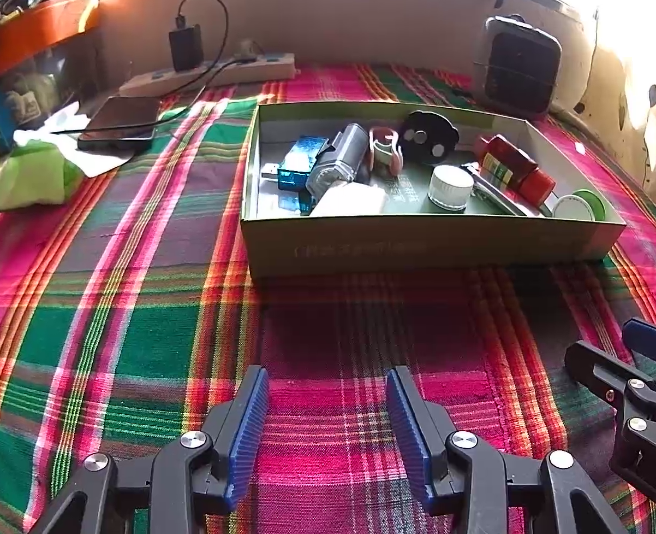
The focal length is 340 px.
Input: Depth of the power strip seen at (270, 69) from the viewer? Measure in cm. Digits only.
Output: 38.8
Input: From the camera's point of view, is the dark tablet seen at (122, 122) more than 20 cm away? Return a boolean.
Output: true
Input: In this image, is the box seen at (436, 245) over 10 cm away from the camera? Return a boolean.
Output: true
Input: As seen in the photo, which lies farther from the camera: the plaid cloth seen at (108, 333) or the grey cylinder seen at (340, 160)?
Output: grey cylinder
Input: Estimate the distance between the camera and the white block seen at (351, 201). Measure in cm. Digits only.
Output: 16.6
